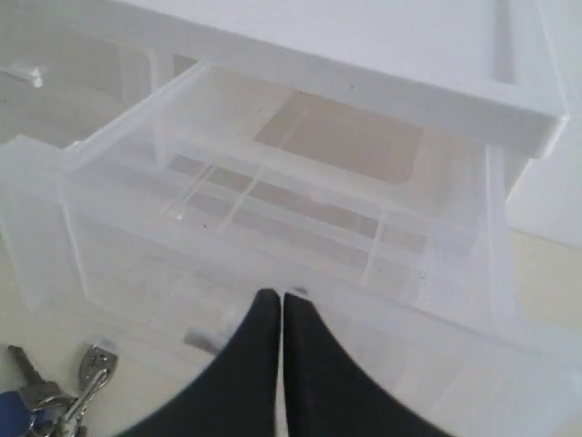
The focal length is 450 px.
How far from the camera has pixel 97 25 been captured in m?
0.226

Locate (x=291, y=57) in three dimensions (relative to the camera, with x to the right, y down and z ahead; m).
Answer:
(0.001, -0.063, 0.200)

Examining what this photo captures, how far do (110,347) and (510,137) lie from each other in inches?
11.45

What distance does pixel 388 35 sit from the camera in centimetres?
21.7

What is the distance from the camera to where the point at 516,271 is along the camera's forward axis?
43.9 centimetres

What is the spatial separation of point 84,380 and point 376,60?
0.274 m

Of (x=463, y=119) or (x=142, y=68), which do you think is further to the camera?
(x=142, y=68)

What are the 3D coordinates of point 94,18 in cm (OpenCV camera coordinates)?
(-9.7, -8.9, 22.3)

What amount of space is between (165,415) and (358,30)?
19.8 centimetres

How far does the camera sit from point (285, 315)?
10.1 centimetres

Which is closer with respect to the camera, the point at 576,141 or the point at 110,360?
the point at 110,360

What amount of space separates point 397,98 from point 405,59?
0.057 ft

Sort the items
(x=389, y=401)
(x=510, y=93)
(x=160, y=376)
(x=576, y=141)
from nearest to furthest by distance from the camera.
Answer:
(x=389, y=401)
(x=510, y=93)
(x=160, y=376)
(x=576, y=141)

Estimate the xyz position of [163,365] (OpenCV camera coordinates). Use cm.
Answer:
(-8.9, 11.7, 31.9)

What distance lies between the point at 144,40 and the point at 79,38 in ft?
0.147

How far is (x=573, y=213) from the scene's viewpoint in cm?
45.6

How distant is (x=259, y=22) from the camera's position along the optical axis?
0.209m

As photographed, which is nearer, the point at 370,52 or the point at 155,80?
the point at 370,52

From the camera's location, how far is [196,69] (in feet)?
0.792

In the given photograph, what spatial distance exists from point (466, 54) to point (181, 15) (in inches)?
5.18

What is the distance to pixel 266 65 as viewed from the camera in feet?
0.676

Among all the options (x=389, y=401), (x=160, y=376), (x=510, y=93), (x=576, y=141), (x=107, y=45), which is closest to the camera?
(x=389, y=401)

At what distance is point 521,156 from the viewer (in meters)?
0.192
